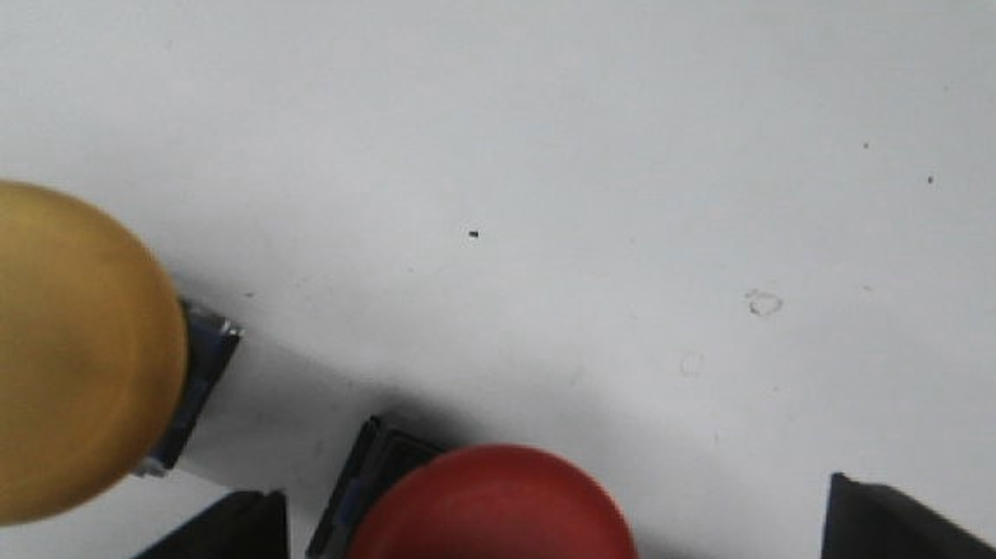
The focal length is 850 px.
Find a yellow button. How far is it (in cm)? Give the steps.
Pixel: (94, 341)
Edge pixels: (93, 208), (93, 495)
Apparent size = 495 - 208 = 287 px
True size ≈ 3.3 cm
Depth = focal length · true size / apparent size = 850 · 3.3 / 287 = 9.8 cm
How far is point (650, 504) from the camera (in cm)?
19.3
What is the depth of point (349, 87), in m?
0.177
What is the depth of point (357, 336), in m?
0.176
